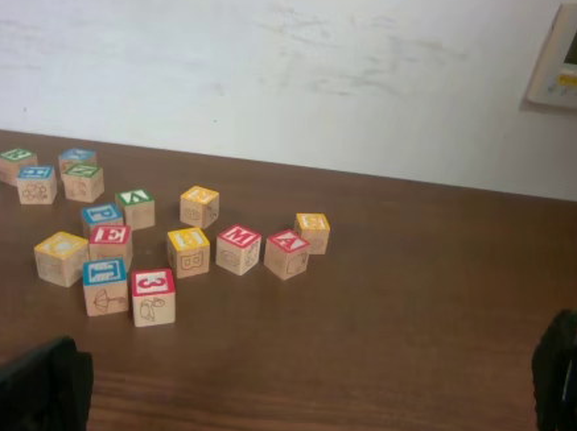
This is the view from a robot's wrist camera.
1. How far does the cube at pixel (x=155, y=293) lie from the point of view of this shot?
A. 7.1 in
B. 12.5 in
B
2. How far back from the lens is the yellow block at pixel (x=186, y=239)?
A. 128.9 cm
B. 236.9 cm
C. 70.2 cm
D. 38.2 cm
D
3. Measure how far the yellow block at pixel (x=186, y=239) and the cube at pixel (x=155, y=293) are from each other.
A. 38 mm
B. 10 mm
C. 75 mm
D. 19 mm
C
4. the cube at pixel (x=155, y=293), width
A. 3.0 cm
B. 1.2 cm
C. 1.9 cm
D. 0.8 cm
A
